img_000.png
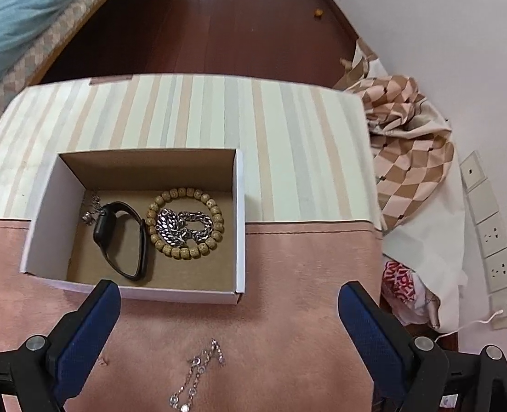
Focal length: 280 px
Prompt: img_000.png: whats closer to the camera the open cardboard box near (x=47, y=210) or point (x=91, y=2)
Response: The open cardboard box near (x=47, y=210)

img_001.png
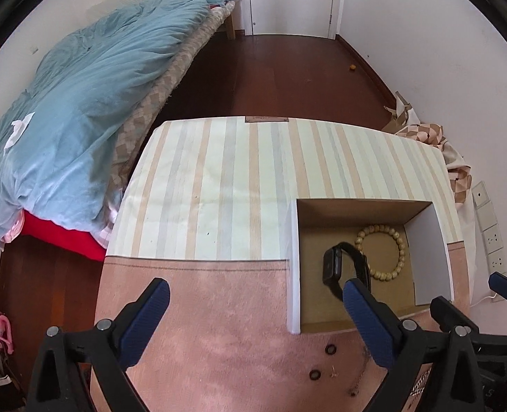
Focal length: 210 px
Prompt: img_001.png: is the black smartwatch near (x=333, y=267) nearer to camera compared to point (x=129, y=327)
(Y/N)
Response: N

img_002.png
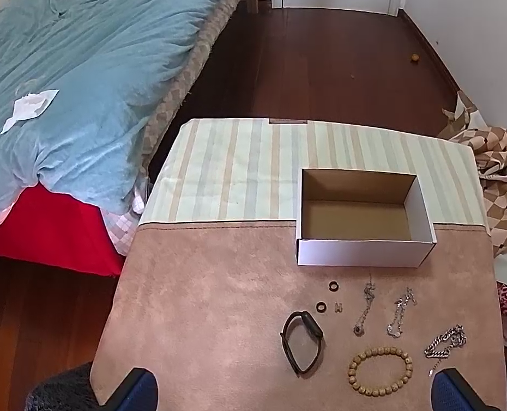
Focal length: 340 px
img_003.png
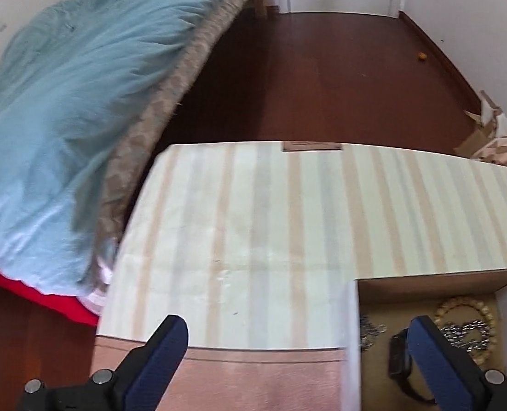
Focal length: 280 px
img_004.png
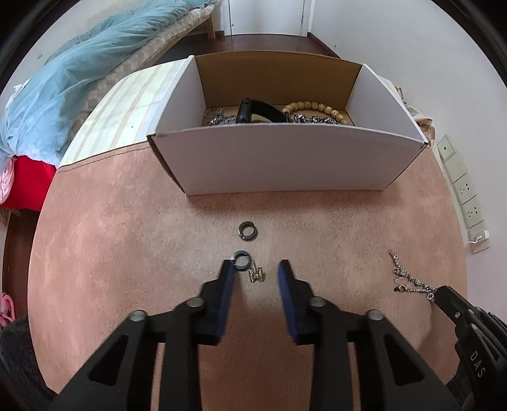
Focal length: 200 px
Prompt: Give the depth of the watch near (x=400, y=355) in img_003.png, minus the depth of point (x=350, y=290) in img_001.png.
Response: 7.6 centimeters

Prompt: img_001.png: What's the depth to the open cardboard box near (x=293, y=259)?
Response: Roughly 16.7 centimeters

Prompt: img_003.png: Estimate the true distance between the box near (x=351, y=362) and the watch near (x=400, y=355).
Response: Roughly 6.1 centimeters

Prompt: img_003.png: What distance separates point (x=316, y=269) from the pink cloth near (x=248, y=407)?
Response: Roughly 14.3 centimeters

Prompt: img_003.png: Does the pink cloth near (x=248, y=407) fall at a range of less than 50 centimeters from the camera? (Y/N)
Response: Y

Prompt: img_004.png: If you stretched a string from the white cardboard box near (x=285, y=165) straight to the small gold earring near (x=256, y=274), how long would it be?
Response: Roughly 7.5 centimeters

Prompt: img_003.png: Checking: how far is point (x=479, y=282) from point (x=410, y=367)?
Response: Roughly 9.5 centimeters

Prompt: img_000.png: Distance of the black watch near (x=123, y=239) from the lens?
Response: Roughly 25.8 centimeters

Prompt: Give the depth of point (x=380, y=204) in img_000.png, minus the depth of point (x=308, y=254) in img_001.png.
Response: 38.2 centimeters

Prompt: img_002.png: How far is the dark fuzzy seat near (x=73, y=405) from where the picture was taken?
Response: Roughly 33.1 centimeters

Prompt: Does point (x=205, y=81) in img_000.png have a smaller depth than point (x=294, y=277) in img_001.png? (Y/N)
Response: N

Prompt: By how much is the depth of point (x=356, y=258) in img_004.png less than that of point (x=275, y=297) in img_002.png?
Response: 29.9 centimeters

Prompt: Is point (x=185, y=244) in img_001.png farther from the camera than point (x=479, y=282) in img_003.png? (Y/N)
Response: Y

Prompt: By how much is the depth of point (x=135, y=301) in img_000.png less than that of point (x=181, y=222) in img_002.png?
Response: 28.4 centimeters

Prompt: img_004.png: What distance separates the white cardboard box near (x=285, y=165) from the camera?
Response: Roughly 11.8 centimeters

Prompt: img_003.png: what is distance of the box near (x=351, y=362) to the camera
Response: Roughly 14.5 centimeters

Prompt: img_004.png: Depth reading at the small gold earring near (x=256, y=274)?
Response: Roughly 12.7 centimeters

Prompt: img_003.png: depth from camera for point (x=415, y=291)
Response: Roughly 19.1 centimeters

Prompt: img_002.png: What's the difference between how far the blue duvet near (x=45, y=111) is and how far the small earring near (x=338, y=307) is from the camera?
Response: Roughly 9.5 centimeters

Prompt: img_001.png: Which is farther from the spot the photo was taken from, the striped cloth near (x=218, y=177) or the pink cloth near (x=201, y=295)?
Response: The striped cloth

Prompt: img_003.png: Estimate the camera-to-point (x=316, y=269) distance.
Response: Roughly 25.6 centimeters

